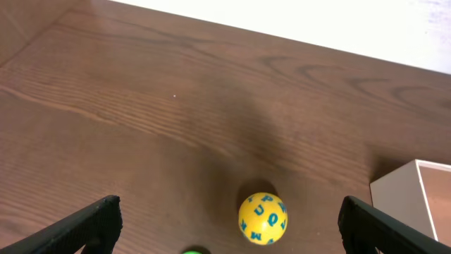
What's the left-right and up-down distance between where the gripper is pointing and the yellow ball?
A. 0.044 m to the left / 0.148 m down
B. 0.044 m to the left / 0.148 m up
C. 0.044 m to the right / 0.148 m down
D. 0.044 m to the right / 0.148 m up
Answer:
C
What is the depth gap between the gripper fingertips and the yellow ball, along the approach direction only?
A. 0.086 m
B. 0.135 m
C. 0.055 m
Answer:
B
